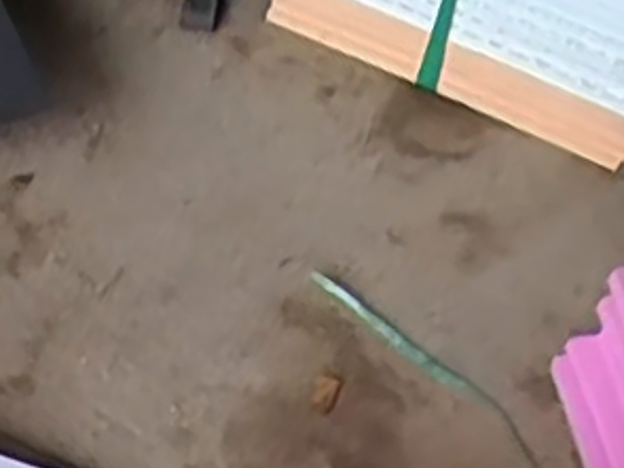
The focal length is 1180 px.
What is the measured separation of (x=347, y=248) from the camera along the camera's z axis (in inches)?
29.70

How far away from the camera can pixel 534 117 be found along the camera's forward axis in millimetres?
861

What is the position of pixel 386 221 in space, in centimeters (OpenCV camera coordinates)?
(4.7, -0.8, 77.7)

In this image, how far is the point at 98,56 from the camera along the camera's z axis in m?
0.864

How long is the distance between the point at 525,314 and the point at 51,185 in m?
0.314

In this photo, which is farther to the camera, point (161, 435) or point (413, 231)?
point (413, 231)

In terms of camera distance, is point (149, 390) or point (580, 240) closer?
point (149, 390)

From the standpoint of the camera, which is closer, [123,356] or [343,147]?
[123,356]

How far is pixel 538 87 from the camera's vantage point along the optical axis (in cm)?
84.5

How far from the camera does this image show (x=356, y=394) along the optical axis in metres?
0.689

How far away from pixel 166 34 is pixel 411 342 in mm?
318

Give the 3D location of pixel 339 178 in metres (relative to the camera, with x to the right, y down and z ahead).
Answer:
(0.018, -0.036, 0.801)

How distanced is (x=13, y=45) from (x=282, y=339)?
253mm

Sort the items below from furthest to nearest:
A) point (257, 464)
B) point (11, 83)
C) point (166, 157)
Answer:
point (166, 157) → point (11, 83) → point (257, 464)

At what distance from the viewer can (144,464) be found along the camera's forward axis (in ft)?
2.080

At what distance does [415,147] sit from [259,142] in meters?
0.109

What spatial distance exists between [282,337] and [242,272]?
0.052 meters

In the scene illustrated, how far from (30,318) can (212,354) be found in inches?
4.36

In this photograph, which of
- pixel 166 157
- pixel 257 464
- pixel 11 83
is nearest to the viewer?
pixel 257 464

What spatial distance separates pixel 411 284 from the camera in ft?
2.447

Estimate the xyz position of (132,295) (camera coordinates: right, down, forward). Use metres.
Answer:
(-0.110, 0.037, 0.720)

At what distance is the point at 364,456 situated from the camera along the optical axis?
0.663 metres

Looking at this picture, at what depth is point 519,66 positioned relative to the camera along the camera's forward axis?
33.22 inches
